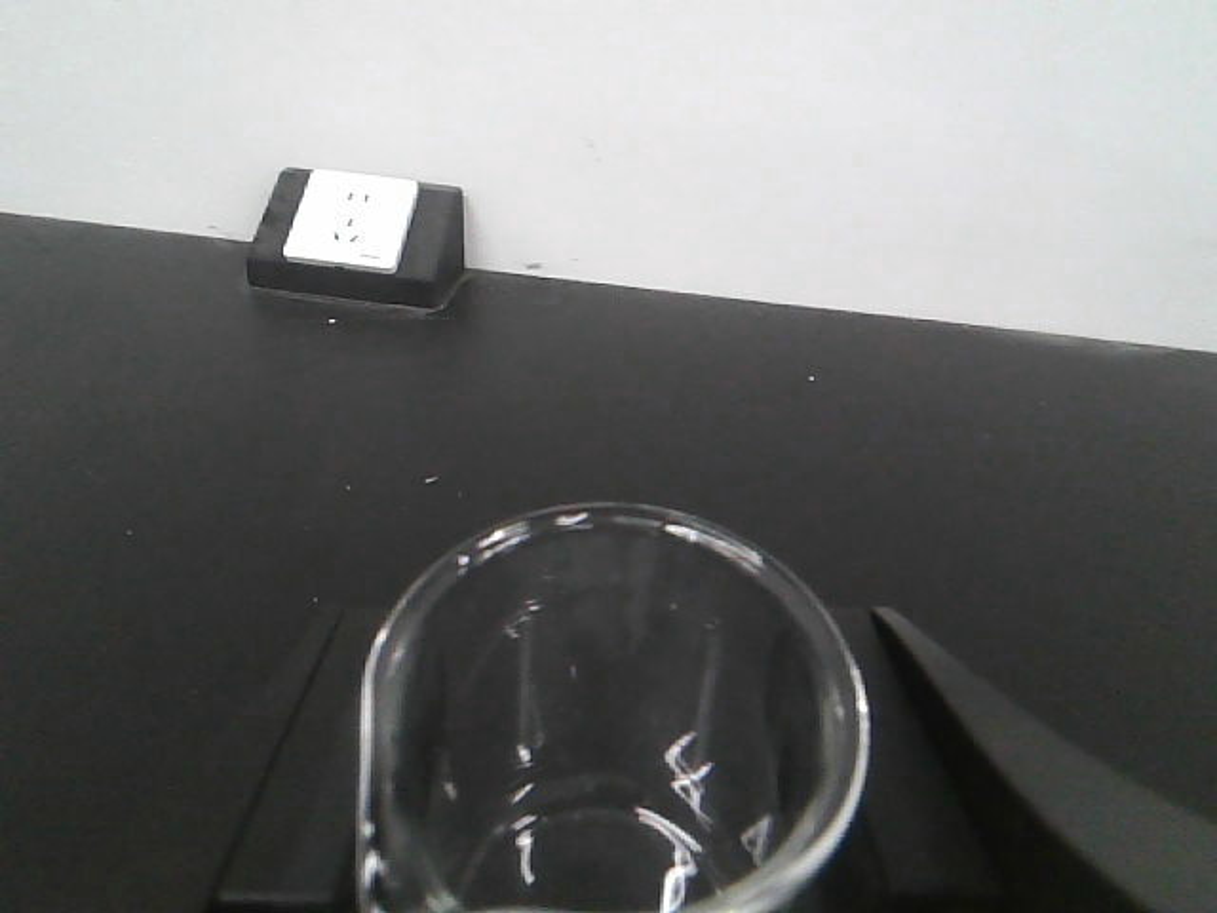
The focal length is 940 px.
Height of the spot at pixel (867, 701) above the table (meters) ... 0.236
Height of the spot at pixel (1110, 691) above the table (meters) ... 0.000
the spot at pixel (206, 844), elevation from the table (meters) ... 0.239
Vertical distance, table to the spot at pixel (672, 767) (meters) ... 0.212
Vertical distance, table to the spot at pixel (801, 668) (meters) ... 0.233
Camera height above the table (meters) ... 0.308
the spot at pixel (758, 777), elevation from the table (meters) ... 0.220
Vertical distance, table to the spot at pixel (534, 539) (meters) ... 0.234
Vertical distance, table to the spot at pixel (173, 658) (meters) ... 0.000
